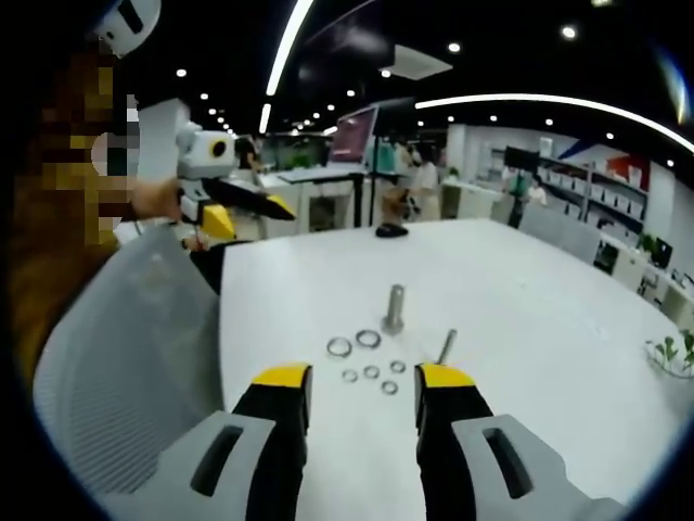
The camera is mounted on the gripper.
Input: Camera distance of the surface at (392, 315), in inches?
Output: 11.6 in
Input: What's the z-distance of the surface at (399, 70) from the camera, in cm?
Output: 254.5 cm
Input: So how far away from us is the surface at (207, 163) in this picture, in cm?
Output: 22.9 cm
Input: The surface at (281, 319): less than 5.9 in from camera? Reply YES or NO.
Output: NO
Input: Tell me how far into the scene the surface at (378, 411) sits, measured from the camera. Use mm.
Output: 194 mm
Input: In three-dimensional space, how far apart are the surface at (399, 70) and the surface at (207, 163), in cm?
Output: 378.5 cm
